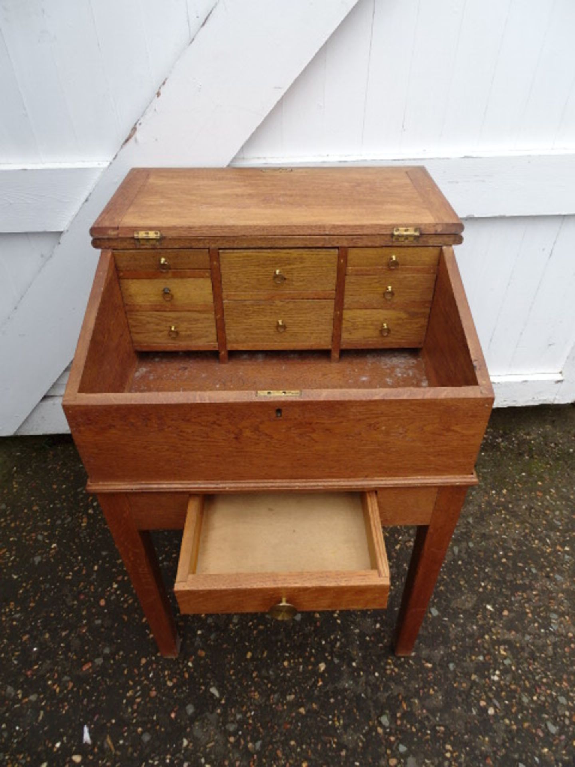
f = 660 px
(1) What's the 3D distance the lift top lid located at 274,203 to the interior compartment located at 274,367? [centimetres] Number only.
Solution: 28.2
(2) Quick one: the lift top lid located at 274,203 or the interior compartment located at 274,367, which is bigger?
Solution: interior compartment
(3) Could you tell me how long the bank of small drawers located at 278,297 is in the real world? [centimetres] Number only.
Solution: 52.1
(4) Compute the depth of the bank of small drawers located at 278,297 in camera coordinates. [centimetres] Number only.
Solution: 111.2
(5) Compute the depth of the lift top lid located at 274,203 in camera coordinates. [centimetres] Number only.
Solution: 110.0
